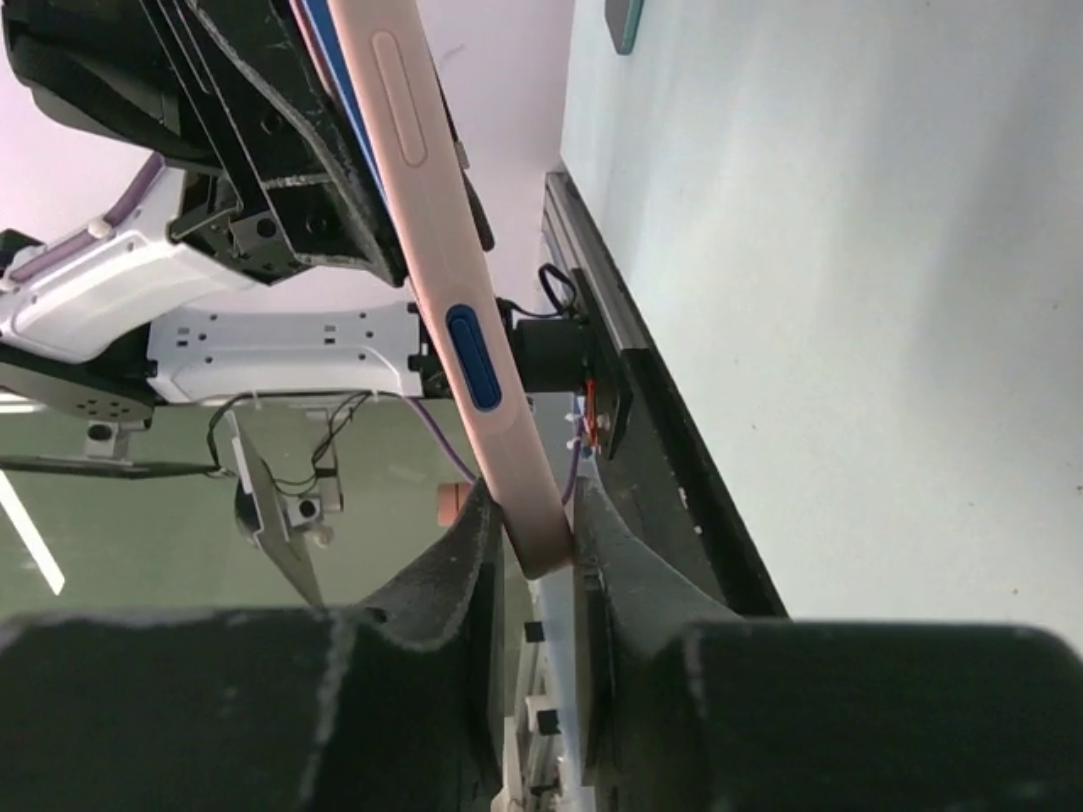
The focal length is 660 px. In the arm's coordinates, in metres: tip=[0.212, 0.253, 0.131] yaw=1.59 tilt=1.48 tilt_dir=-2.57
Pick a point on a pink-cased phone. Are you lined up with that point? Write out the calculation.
Pink-cased phone: at (381, 34)
Spot straight below the gripper: (999, 481)
Error right in the picture ≈ 0.062 m, after correcting for the viewing angle (in raw pixels, the point is left of the landing spot)
Error up in the picture ≈ 0.061 m
Picture right, in the arm's axes = (cos(yaw), sin(yaw)) = (cos(1.59), sin(1.59)) = (-0.019, 1.000)
Picture up, in the arm's axes = (-sin(yaw), cos(yaw)) = (-1.000, -0.019)
Move = error right · picture right + error up · picture up = 0.062 · (-0.019, 1.000) + 0.061 · (-1.000, -0.019) = (-0.062, 0.061) m
Goal = tip + move = (0.212, 0.253) + (-0.062, 0.061) = (0.150, 0.314) m
Length of the move = √((-0.062)² + 0.061²) = 0.087 m
Lined up (within 0.02 m)? 0.087 ≥ 0.02, so no
